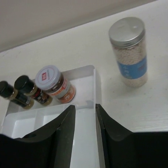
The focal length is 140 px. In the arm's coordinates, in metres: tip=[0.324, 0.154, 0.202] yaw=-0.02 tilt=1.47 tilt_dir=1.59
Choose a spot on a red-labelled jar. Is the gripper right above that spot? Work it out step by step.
Red-labelled jar: pixel (55, 86)
Spot straight below the gripper: (121, 144)
Gap right in the picture ≈ -0.114 m
Gap up in the picture ≈ 0.118 m
Picture right, in the arm's axes = (cos(yaw), sin(yaw)) = (cos(-0.02), sin(-0.02)) = (1.000, -0.020)
Picture up, in the arm's axes = (-sin(yaw), cos(yaw)) = (0.020, 1.000)
Move = gap right × picture right + gap up × picture up = -0.114 × (1.000, -0.020) + 0.118 × (0.020, 1.000) = (-0.112, 0.120) m
Goal = tip + move = (0.324, 0.154) + (-0.112, 0.120) = (0.212, 0.274) m
Distance to move = √((-0.112)² + 0.120²) = 0.164 m
Lined up (within 0.02 m)? 0.164 ≥ 0.02, so no
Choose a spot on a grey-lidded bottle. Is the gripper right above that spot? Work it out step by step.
Grey-lidded bottle: pixel (130, 51)
Spot straight below the gripper: (121, 144)
Gap right in the picture ≈ 0.058 m
Gap up in the picture ≈ 0.118 m
Picture right, in the arm's axes = (cos(yaw), sin(yaw)) = (cos(-0.02), sin(-0.02)) = (1.000, -0.020)
Picture up, in the arm's axes = (-sin(yaw), cos(yaw)) = (0.020, 1.000)
Move = gap right × picture right + gap up × picture up = 0.058 × (1.000, -0.020) + 0.118 × (0.020, 1.000) = (0.060, 0.117) m
Goal = tip + move = (0.324, 0.154) + (0.060, 0.117) = (0.384, 0.271) m
Distance to move = √(0.060² + 0.117²) = 0.131 m
Lined up (within 0.02 m)? 0.131 ≥ 0.02, so no
